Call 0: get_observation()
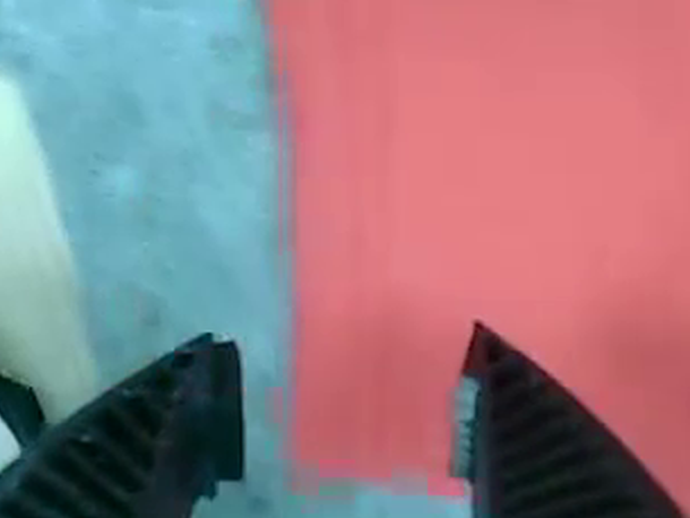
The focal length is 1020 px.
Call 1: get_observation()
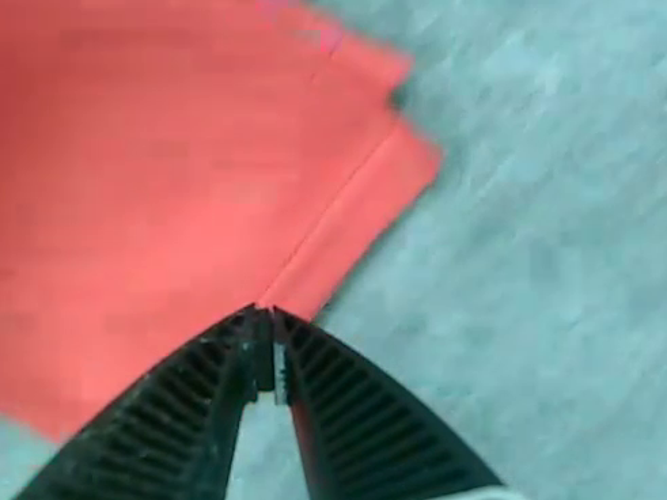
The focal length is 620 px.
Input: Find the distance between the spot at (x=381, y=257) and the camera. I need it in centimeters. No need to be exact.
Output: Roughly 19 centimetres.
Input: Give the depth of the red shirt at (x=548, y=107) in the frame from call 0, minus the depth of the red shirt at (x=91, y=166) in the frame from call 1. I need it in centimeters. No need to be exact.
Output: -3 centimetres.
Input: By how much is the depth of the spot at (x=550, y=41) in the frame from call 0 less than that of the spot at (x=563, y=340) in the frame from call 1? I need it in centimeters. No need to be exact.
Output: 6 centimetres.
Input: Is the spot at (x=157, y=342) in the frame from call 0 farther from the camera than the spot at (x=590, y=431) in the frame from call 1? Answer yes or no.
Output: No.
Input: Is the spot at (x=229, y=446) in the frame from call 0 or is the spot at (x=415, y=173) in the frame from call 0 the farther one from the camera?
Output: The spot at (x=415, y=173) in the frame from call 0.
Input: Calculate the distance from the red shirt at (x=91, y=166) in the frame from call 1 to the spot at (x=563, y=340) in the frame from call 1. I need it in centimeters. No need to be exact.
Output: Roughly 16 centimetres.
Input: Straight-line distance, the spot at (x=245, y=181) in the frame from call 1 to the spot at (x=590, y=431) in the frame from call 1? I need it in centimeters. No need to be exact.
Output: Roughly 15 centimetres.
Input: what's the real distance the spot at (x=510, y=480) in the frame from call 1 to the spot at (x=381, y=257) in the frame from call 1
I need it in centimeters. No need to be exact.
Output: Roughly 11 centimetres.
